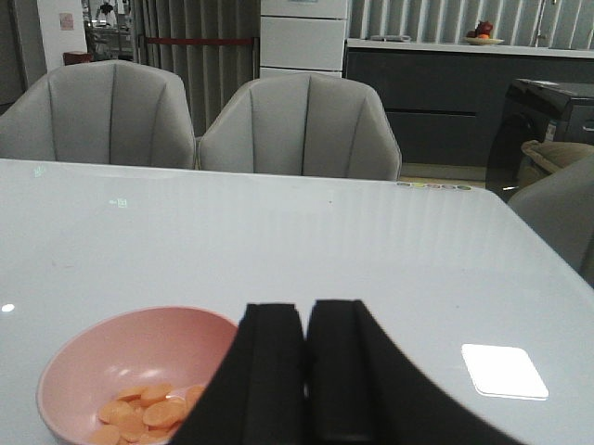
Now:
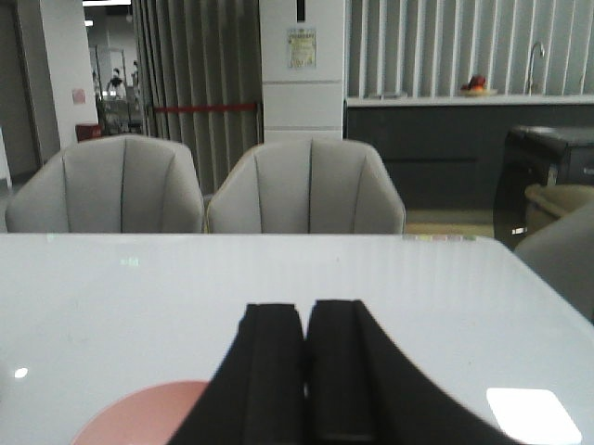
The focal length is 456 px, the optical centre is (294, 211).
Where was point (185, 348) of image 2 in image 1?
[173, 277]
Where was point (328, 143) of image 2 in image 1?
[327, 81]
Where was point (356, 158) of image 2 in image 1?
[356, 99]
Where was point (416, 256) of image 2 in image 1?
[409, 201]
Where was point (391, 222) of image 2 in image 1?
[386, 168]
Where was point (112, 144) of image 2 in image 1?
[101, 68]
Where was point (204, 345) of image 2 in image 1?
[192, 276]
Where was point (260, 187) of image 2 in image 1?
[254, 125]
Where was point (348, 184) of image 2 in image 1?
[345, 127]
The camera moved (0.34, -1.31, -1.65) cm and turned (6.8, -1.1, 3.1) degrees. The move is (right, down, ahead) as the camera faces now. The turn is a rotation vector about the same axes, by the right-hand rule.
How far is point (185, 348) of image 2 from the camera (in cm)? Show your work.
Match in image 1: (173, 277)
Lens distortion: small
Without the rotation = (173, 277) rotated by (-6.8, 1.1, -3.1) degrees = (185, 339)
Disparity in y = 339 - 348 = -9 px, too small to triangulate
Estimated depth ≈ 52.7 cm
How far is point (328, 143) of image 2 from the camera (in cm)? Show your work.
Match in image 1: (327, 81)
Lens distortion: small
Without the rotation = (327, 81) rotated by (-6.8, 1.1, -3.1) degrees = (329, 136)
Disparity in y = 136 - 143 = -7 px, too small to triangulate
Estimated depth ≈ 124.1 cm
